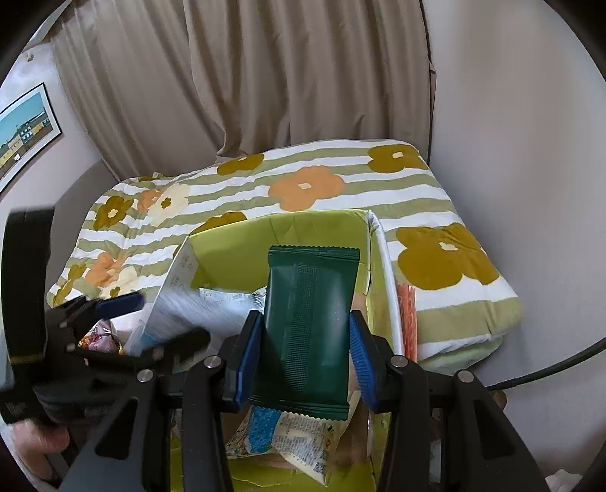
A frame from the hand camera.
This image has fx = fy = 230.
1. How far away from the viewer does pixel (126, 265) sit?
I'd say 799 mm.
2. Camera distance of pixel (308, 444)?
Estimated at 146 mm.
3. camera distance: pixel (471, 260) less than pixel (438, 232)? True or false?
true
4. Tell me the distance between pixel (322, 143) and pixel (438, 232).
It comes to 744 mm.
